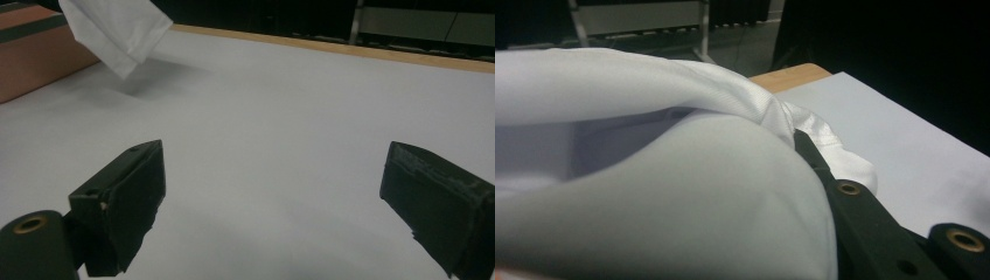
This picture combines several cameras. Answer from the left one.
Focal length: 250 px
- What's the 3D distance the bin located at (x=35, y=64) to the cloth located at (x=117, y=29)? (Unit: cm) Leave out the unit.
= 17.3
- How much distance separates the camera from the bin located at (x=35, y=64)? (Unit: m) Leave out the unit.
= 0.374
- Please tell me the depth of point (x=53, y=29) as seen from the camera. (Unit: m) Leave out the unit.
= 0.377
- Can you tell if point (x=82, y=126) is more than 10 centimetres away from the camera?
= yes
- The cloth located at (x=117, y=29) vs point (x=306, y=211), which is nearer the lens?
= point (x=306, y=211)
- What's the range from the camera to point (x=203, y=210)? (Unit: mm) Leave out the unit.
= 203
